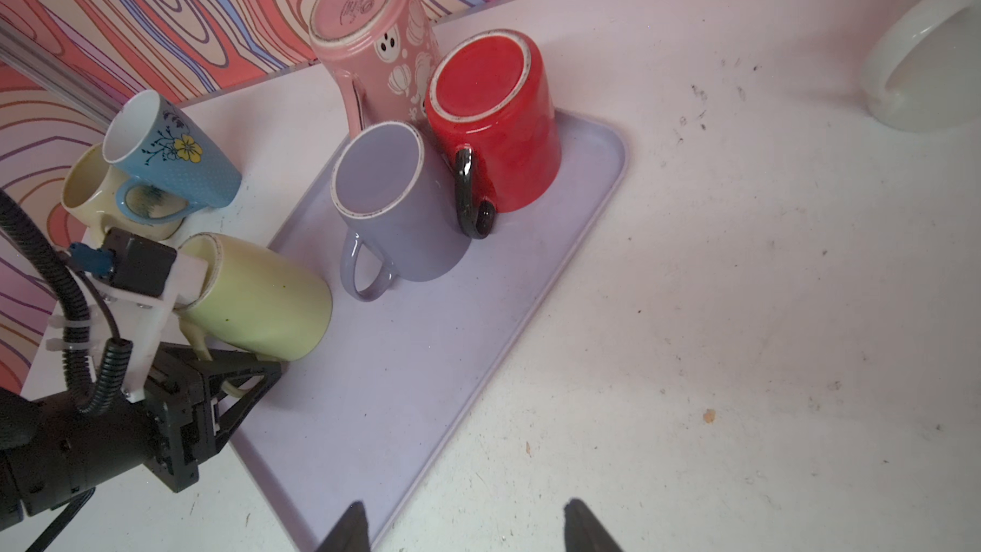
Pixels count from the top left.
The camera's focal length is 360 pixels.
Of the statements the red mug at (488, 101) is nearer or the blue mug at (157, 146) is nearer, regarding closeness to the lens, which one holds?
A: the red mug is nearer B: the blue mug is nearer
A
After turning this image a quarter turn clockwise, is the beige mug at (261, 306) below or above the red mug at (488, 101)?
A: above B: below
A
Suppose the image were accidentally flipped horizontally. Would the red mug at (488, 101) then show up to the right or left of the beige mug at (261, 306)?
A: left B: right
A
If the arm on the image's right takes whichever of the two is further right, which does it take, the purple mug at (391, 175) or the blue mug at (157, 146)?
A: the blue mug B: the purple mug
B
